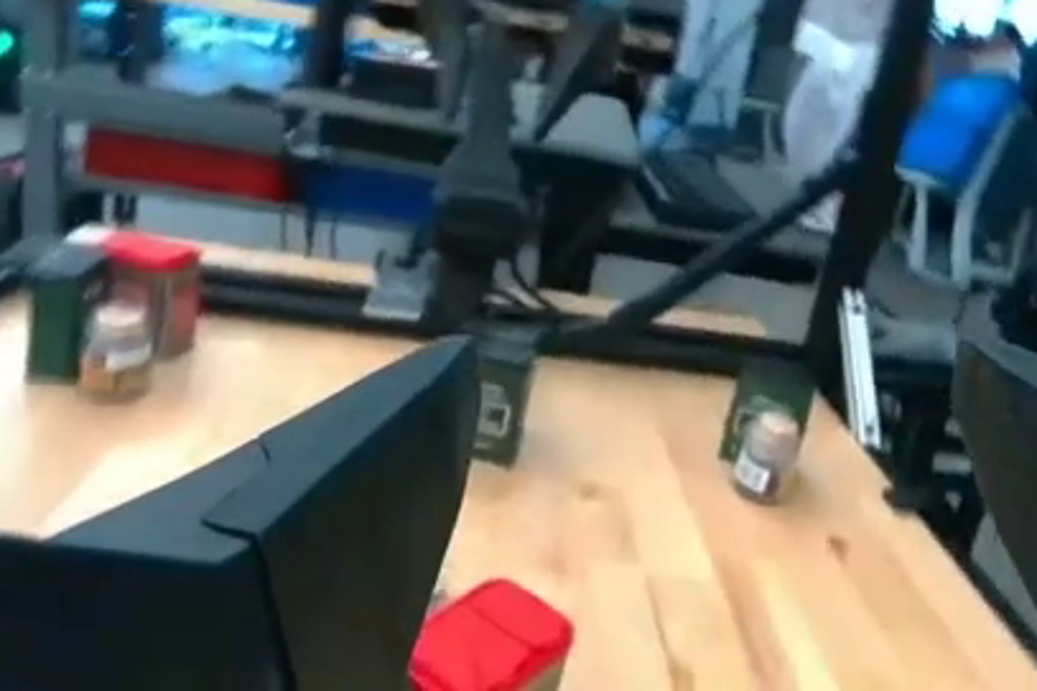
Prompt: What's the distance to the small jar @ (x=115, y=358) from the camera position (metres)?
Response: 0.551 metres.

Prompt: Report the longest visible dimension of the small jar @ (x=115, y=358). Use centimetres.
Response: 6.6 centimetres.

